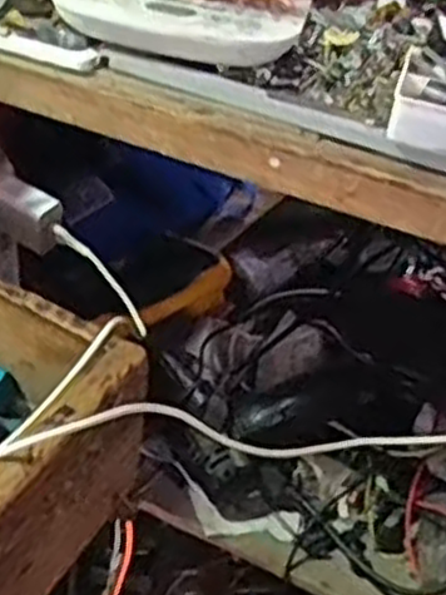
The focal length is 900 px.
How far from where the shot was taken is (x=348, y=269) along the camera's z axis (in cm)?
93.4

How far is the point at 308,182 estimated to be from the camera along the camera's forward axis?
52.5 centimetres

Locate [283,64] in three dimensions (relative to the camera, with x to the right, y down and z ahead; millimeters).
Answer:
(39, -148, 562)

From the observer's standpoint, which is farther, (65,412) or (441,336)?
(441,336)

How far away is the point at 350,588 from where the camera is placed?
75.0 centimetres

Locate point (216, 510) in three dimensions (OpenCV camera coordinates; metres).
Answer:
(-0.007, 0.179, 0.786)

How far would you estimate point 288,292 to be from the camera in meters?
0.896

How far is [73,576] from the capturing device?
95.4 cm

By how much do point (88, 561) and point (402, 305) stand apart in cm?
43.8

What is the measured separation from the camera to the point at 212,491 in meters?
0.789

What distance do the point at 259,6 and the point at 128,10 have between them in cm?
8.9

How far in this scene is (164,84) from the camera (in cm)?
55.0

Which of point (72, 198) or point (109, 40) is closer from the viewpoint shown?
point (109, 40)

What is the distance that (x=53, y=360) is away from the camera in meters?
0.528

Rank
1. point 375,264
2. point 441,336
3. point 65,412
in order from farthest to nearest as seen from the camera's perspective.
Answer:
point 375,264
point 441,336
point 65,412

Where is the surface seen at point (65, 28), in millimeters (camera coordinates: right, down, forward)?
(-104, -178, 572)

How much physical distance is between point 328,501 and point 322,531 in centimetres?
4.9

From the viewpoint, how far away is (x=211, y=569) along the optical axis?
0.967 metres

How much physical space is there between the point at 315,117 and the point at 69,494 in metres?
0.254

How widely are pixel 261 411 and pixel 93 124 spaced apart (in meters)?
0.333

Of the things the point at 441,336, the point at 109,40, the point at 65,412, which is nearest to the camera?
the point at 65,412
